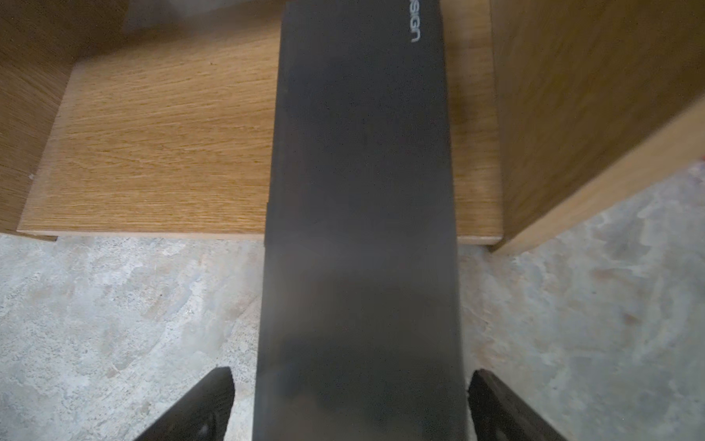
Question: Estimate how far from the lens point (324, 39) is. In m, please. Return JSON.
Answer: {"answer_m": 0.129}

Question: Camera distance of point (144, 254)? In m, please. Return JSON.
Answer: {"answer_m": 0.185}

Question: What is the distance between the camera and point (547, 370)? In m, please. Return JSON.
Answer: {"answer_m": 0.110}

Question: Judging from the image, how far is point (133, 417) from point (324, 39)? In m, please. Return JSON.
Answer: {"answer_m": 0.226}

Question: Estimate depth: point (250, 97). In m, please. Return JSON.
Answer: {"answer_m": 0.164}

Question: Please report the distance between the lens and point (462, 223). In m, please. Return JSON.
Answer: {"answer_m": 0.113}

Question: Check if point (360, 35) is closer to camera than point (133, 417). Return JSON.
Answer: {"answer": true}

